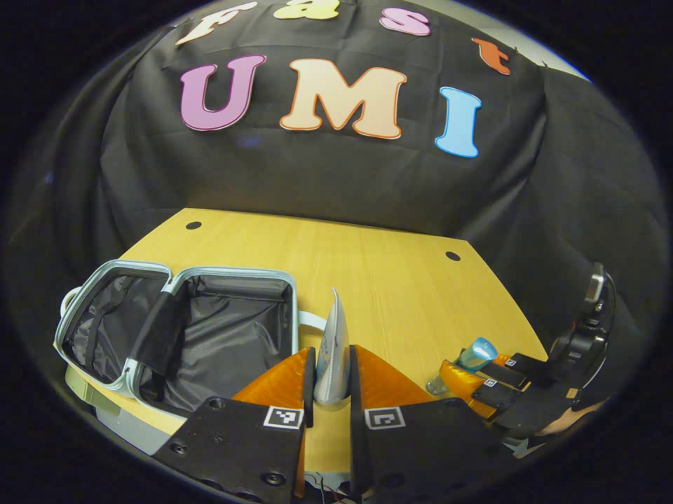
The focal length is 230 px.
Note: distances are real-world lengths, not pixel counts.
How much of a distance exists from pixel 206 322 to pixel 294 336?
6.77 inches

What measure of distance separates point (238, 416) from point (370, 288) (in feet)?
1.42

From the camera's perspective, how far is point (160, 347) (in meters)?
0.22

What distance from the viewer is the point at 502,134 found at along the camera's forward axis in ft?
1.71

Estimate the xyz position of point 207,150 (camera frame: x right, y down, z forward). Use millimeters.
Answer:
(-398, -359, 547)

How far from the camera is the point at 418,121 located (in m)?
0.53

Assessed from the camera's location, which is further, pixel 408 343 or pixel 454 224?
pixel 454 224

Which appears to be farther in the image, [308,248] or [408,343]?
[308,248]

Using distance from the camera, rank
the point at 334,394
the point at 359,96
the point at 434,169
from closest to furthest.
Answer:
1. the point at 334,394
2. the point at 359,96
3. the point at 434,169

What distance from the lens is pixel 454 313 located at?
0.42 metres

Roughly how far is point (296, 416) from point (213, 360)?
0.29 meters

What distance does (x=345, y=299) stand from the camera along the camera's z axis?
43.6 centimetres

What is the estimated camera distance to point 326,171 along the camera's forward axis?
0.62 m

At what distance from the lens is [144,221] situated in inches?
26.36

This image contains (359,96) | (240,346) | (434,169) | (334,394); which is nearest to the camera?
(334,394)

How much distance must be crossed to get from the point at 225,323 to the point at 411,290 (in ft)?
1.27

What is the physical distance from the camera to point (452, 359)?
0.32 m

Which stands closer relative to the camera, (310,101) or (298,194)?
(310,101)

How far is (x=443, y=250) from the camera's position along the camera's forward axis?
66.3 cm

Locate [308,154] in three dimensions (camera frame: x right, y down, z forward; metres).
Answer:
(-0.081, -0.319, 0.585)

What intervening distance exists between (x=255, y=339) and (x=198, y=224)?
1.696 ft

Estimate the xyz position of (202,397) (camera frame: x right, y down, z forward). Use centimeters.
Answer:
(-18.7, 23.0, 20.6)

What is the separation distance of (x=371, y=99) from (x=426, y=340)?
26.94 inches
